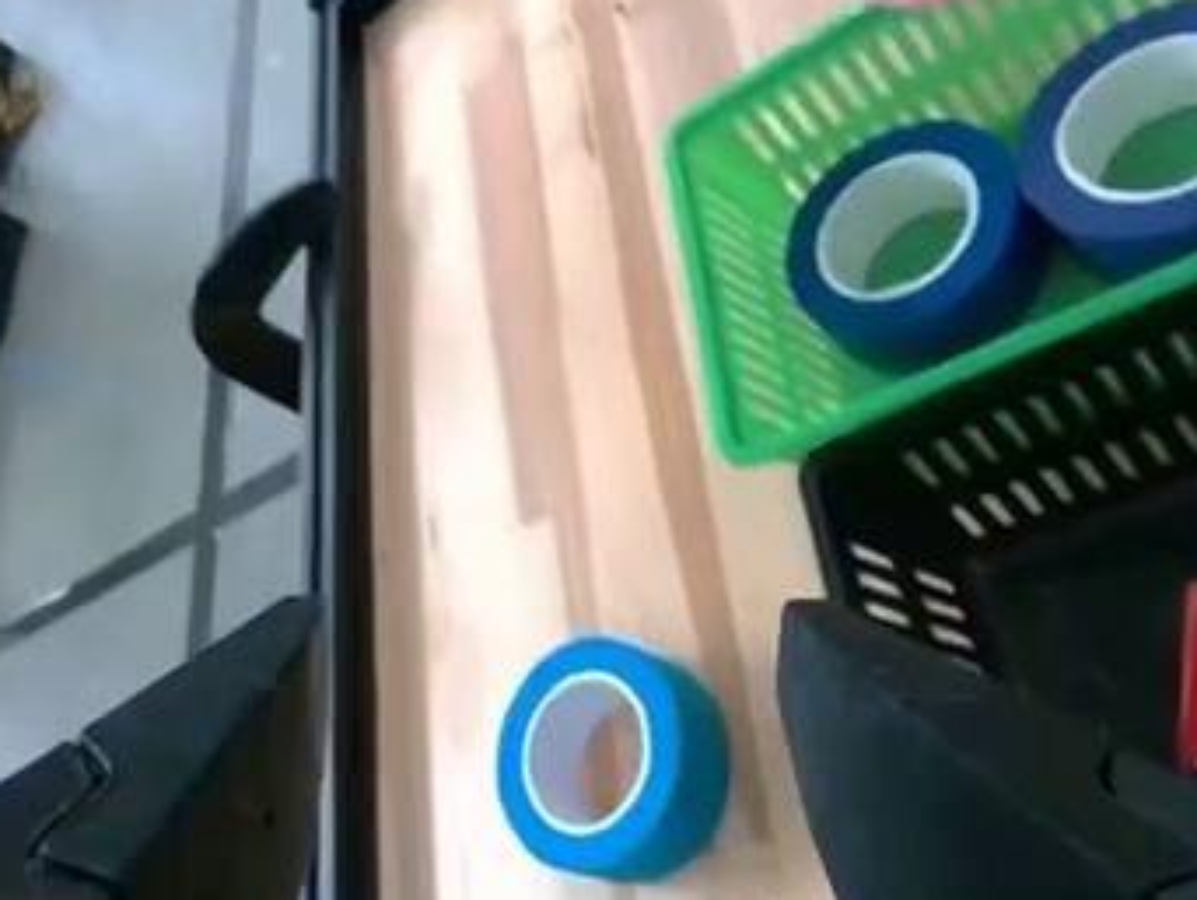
Hey, how wide's the blue tape roll @ [600, 681]?
A) 6.3 centimetres
B) 12.9 centimetres
A)

Give the depth of the blue tape roll @ [600, 681] relative to the camera.
A) 14.1 centimetres
B) 66.0 centimetres
C) 30.5 centimetres
D) 142.6 centimetres
C)

